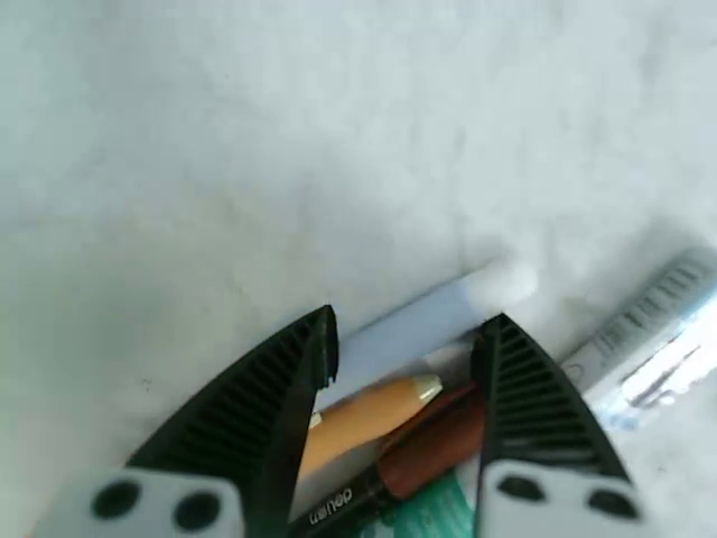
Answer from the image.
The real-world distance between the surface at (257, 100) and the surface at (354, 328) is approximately 6.8 cm.
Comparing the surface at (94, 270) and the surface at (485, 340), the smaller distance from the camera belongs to the surface at (485, 340).
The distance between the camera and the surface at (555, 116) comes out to 12.9 cm.
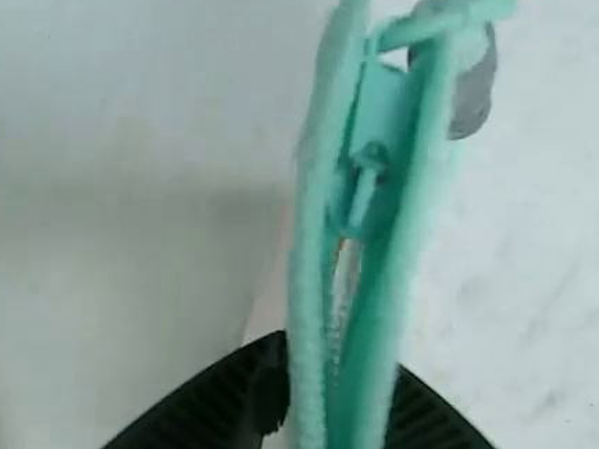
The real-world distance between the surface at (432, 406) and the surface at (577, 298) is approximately 18.1 cm.
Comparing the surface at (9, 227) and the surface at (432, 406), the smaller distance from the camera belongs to the surface at (432, 406).
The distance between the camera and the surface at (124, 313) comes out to 27.5 cm.
